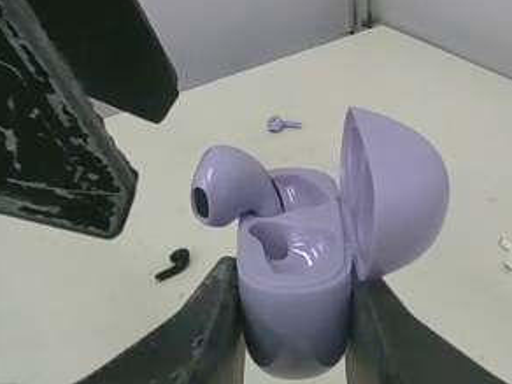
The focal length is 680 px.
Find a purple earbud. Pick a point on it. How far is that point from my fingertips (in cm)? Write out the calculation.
Where the fingertips would meet: at (297, 275), depth ≈ 14.9 cm
Purple earbud: at (234, 184), depth ≈ 12.2 cm
Forward = object depth - fingertip depth = 12.2 - 14.9 = -2.7 cm
Right of the fingertips ≈ -1.1 cm
Down from the fingertips ≈ -1.9 cm
Total distance = √(forward² + right² + down²) = √((-2.7)² + (-1.1)² + (-1.9)²) = 3.5 cm
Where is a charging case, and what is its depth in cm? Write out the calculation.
Pixel: (369, 225)
Opposite edges: (246, 339), (411, 130)
Size in the image = √((411 - 246)² + (339 - 130)²) = 266 px
Physical size ≈ 4.8 cm
Distance from the camera = focal length × physical size / size in the image = 680 × 4.8 / 266 = 12.3 cm
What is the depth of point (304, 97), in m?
0.719
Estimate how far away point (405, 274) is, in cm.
48.6
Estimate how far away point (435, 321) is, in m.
0.447
